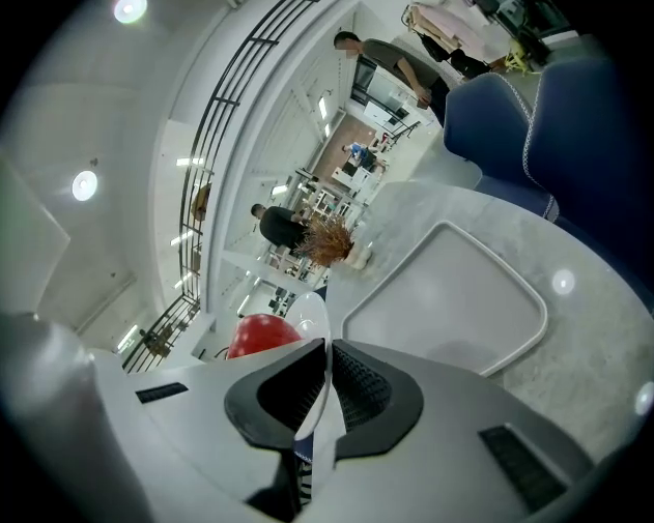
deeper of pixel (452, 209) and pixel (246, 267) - Pixel (246, 267).
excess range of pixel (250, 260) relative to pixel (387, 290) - 2.7 m.
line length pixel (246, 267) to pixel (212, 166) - 2.1 m.
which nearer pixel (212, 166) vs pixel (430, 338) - Pixel (430, 338).
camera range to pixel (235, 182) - 2.2 m.
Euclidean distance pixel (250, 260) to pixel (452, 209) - 3.3 m.
